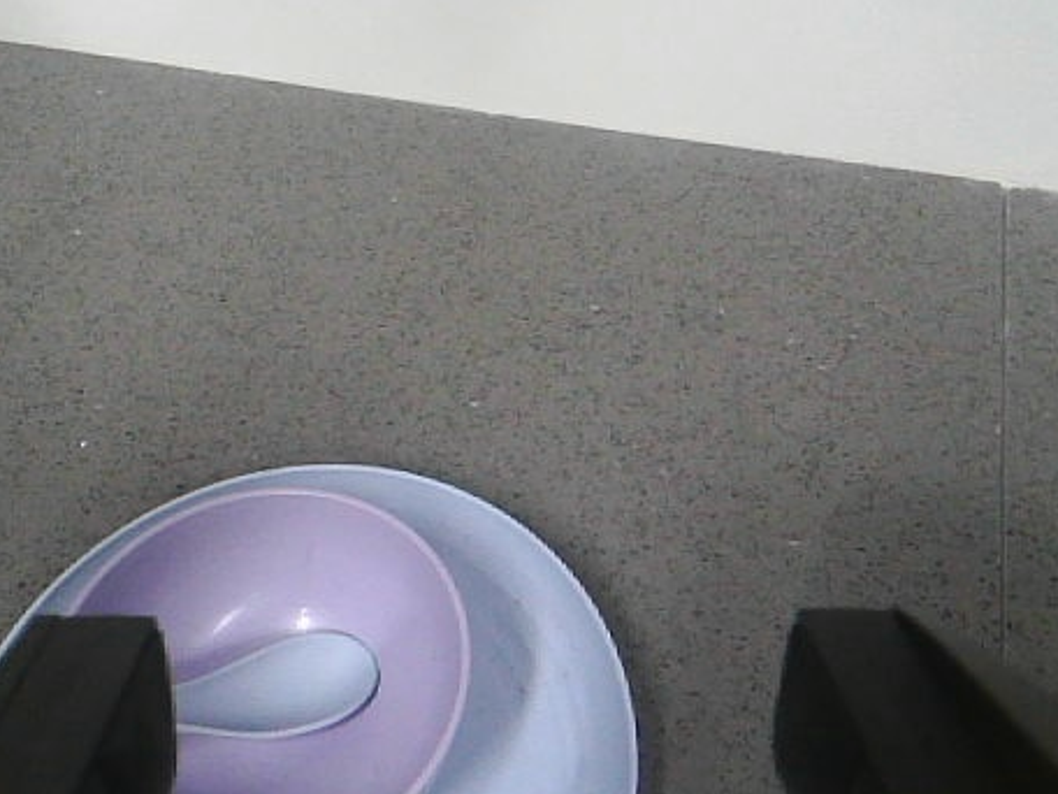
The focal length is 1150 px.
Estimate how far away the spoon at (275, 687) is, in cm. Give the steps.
Physical size ≈ 3.2 cm
Edges: (267, 643), (285, 734)
Size in the image = √((285 - 267)² + (734 - 643)²) = 93 px
Depth = focal length × physical size / size in the image = 1150 × 3.2 / 93 = 39.6 cm
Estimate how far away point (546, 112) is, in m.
0.64
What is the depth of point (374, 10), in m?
0.63
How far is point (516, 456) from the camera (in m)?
0.48
